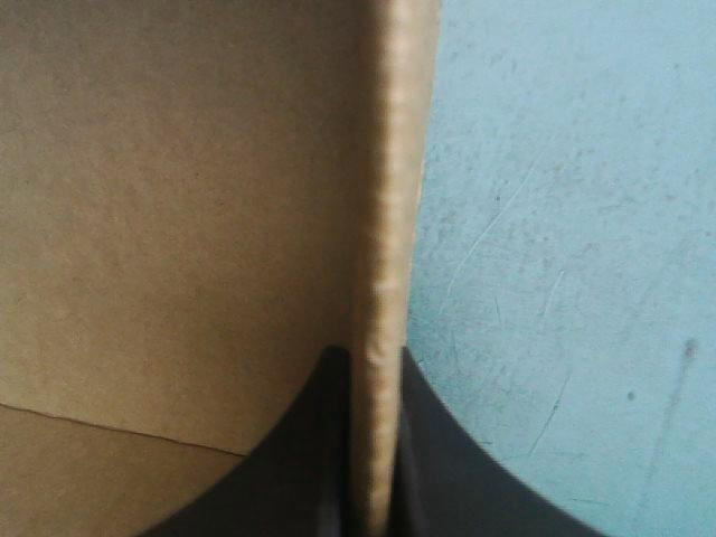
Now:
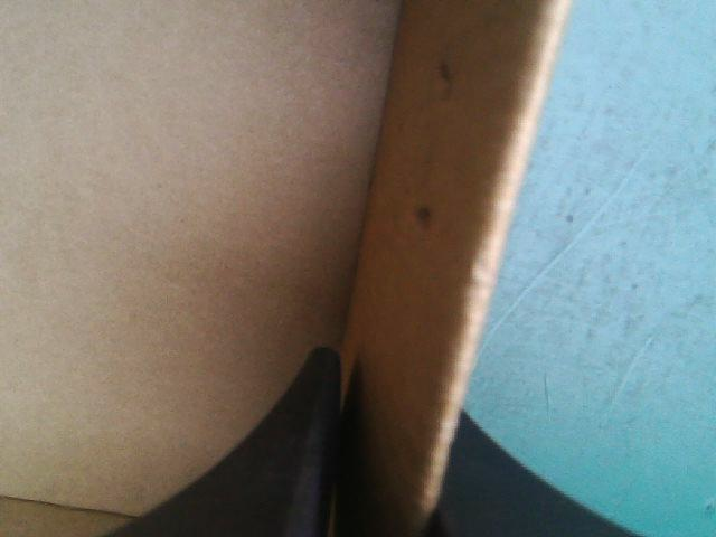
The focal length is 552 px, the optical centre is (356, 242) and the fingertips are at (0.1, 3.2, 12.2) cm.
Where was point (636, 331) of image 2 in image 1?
[551, 268]
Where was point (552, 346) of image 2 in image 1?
[497, 278]
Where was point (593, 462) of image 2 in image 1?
[538, 359]
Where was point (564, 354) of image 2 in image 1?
[506, 283]
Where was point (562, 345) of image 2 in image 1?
[504, 277]
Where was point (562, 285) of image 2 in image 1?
[498, 239]
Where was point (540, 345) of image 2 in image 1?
[490, 277]
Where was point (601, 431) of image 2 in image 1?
[539, 336]
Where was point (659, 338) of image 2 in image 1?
[568, 272]
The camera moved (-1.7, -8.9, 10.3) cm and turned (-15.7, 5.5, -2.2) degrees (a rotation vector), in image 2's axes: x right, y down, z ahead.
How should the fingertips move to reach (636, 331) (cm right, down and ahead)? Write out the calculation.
Match in image 1: (551, 268)
Lens distortion: small
With the camera's turn undone = (551, 268) rotated by (15.7, -5.5, 2.2) degrees = (498, 122)
Shift in y = 122 - 331 = -209 px
Pixels from centre = 122 - 242 = -120 px
Depth = (focal length * move down - pixels from centre * move ahead) / shift = (552 * (-8.9) - (-120) * 10.3) / (-209) = (-4912.8 - (-1236)) / (-209) = -3676.8 / (-209) = 17.6 cm
Right of the camera = (x - centre x) * depth / focal length = (636 - 356) * 17.6 / 552 = 8.9 cm
Down from the camera = (y - centre y) * depth / focal length = (331 - 242) * 17.6 / 552 = 2.8 cm
From the fingertips = (right, down, depth) - fingertips = (8.9, 2.8, 17.6) - (0.1, 3.2, 12.2) = (8.8, -0.4, 5.4) cm
Would closing now pinch that exact spot? no
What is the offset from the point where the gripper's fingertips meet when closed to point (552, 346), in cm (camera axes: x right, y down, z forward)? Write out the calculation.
Match in image 1: (497, 278)
Lens distortion: small
With the camera's turn undone = (497, 278) rotated by (15.7, -5.5, 2.2) degrees = (445, 130)
Shift in y = 130 - 346 = -216 px
Pixels from centre = 130 - 242 = -112 px
Depth = (focal length * move down - pixels from centre * move ahead) / shift = (552 * (-8.9) - (-112) * 10.3) / (-216) = (-4912.8 - (-1153.6)) / (-216) = -3759.2 / (-216) = 17.4 cm
Right of the camera = (x - centre x) * depth / focal length = (552 - 356) * 17.4 / 552 = 6.2 cm
Down from the camera = (y - centre y) * depth / focal length = (346 - 242) * 17.4 / 552 = 3.3 cm
From the fingertips = (right, down, depth) - fingertips = (6.2, 3.3, 17.4) - (0.1, 3.2, 12.2) = (6.1, 0.1, 5.2) cm
Would closing now pinch that exact spot? no
